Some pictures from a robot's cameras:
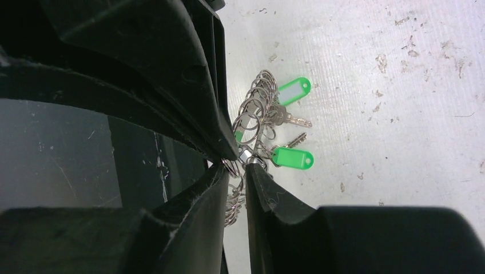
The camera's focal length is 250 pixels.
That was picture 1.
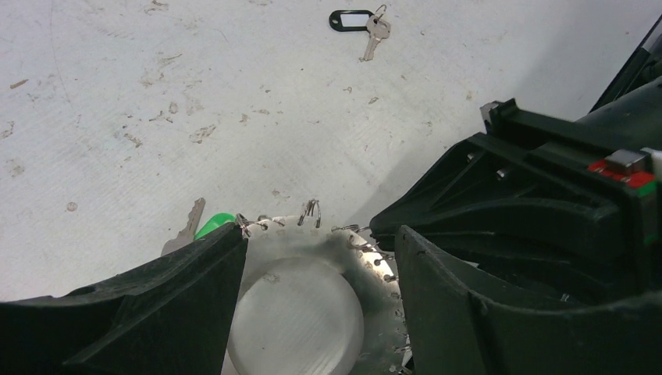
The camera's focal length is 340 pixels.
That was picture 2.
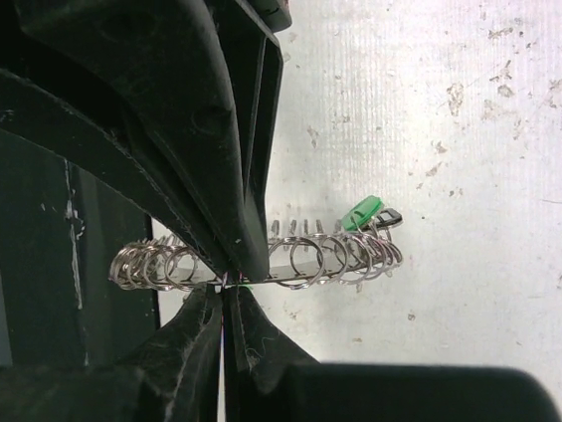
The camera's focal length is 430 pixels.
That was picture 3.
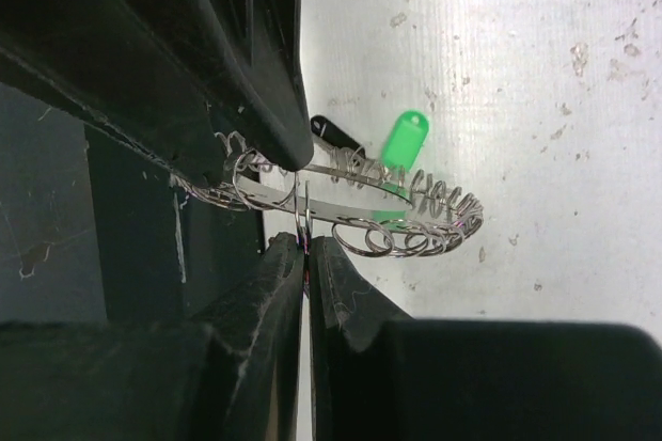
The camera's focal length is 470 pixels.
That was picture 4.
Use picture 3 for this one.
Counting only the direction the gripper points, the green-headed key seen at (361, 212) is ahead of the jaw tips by 132 mm.
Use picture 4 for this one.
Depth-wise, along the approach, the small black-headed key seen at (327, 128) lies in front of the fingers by 162 mm.
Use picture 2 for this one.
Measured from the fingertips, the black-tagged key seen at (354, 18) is 257 mm away.
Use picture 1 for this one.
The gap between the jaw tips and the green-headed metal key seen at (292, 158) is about 156 mm.
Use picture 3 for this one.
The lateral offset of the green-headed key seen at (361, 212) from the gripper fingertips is 97 mm to the right.
